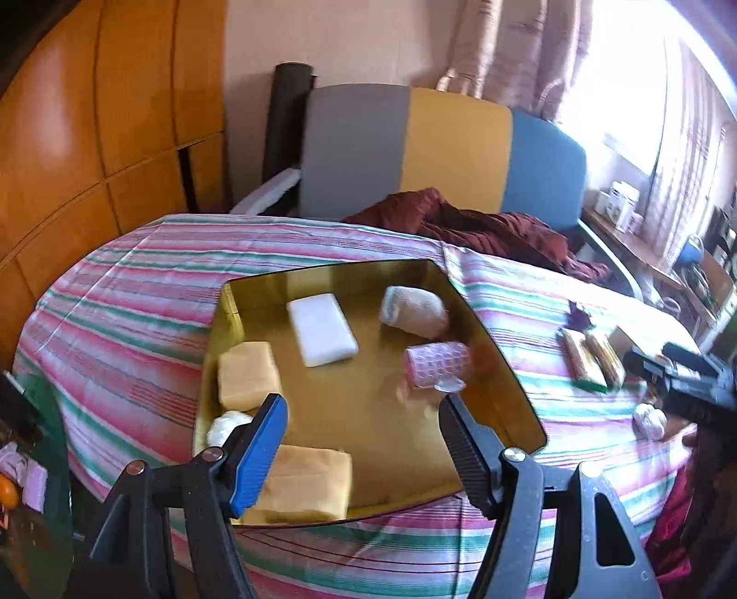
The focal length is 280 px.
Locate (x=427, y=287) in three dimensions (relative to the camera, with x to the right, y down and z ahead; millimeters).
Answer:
(89, -47, 375)

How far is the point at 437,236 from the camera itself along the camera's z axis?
59.2 cm

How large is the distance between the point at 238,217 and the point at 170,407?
47.3 cm

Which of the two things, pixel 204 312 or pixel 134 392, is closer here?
pixel 134 392

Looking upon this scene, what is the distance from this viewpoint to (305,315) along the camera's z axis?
1.068ft

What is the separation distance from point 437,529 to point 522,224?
26.43 inches

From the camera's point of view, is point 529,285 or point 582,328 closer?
point 582,328

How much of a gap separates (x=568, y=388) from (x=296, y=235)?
51.3cm

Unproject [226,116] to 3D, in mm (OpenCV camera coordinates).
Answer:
(-672, -1020, 1014)

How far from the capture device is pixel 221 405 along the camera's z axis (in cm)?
23.3

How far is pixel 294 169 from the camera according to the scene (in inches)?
36.76

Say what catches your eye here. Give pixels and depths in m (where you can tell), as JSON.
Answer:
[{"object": "gold tray", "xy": [406, 442], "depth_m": 0.241}, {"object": "maroon cloth", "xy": [479, 226], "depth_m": 0.604}, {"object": "pink hair roller", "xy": [438, 367], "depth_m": 0.265}, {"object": "white bar", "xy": [322, 330], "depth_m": 0.311}, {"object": "wooden cabinet", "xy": [92, 138]}, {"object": "beige cloth roll", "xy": [414, 311], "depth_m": 0.312}]

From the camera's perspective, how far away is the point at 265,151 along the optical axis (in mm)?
984

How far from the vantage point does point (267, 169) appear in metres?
1.01

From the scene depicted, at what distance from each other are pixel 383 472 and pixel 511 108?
129.7 cm

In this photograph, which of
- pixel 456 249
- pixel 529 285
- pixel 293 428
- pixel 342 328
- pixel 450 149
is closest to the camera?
pixel 293 428

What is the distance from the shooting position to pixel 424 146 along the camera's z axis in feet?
2.74

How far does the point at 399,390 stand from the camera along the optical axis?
0.924ft
